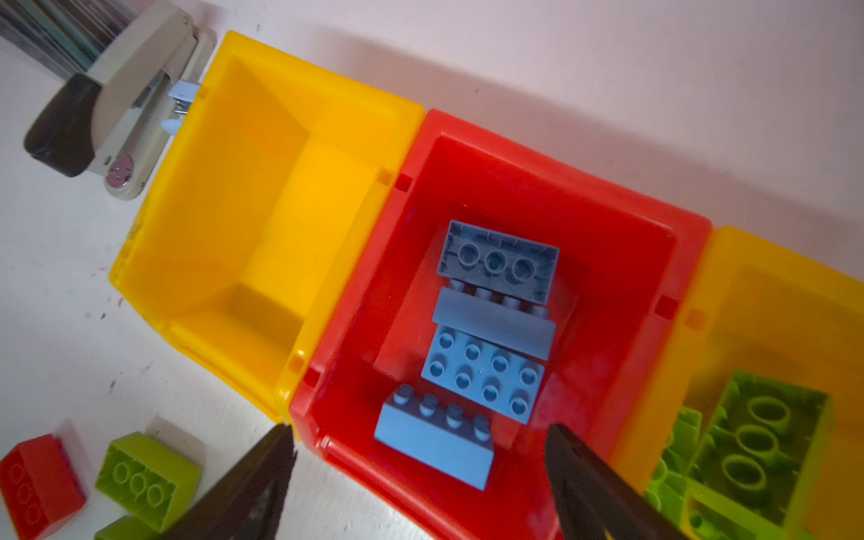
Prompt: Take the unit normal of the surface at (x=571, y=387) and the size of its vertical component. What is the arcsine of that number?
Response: approx. 3°

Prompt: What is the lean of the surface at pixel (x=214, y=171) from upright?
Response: approx. 0°

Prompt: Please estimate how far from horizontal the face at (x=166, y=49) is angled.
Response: approx. 84°

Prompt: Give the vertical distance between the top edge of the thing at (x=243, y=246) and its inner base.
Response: approx. 76 millimeters

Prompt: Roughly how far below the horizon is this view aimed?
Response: approx. 80°

